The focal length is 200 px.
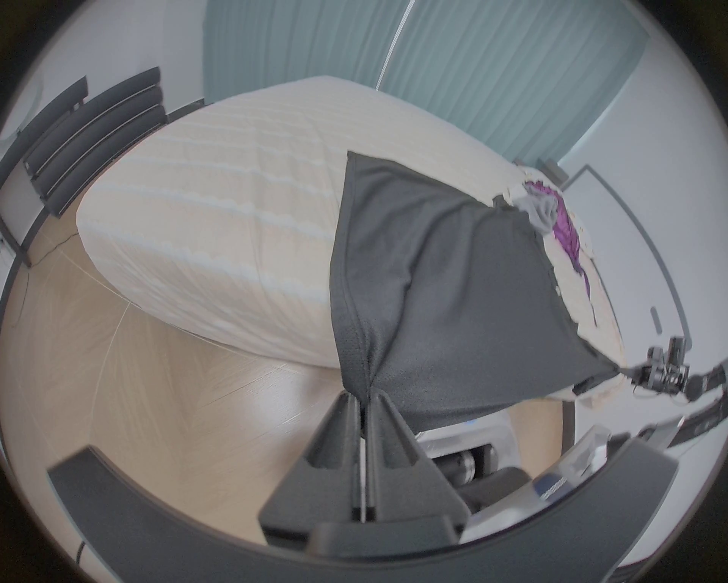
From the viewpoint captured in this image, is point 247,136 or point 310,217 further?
point 247,136

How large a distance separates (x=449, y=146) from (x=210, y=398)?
1.150m

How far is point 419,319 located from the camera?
20.3 centimetres

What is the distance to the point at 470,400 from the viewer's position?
0.179m

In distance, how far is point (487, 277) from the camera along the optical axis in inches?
11.24

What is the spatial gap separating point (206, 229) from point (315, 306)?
0.158m

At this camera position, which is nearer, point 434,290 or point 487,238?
point 434,290

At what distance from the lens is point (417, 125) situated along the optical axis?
2.068 feet

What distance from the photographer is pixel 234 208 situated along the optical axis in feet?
0.674

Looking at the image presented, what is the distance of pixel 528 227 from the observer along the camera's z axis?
0.460 m

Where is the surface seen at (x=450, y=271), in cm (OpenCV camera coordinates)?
(11.8, -2.7, 25.1)

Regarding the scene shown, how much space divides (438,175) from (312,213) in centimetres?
35.8

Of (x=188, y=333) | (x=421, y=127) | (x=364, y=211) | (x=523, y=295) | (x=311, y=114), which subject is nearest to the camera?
(x=364, y=211)

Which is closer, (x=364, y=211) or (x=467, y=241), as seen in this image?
(x=364, y=211)

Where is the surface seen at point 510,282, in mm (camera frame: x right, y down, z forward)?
(268, -16, 306)

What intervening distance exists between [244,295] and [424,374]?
20.8 centimetres

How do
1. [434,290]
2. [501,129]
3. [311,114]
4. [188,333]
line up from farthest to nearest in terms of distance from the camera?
[501,129] > [188,333] > [311,114] > [434,290]

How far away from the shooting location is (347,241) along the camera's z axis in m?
0.225

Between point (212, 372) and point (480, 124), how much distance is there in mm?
2175

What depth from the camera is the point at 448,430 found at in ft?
1.099

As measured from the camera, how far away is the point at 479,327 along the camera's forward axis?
233mm

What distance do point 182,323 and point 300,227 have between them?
1.176 ft

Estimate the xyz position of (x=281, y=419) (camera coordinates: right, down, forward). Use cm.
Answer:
(-21.9, 34.7, 45.0)
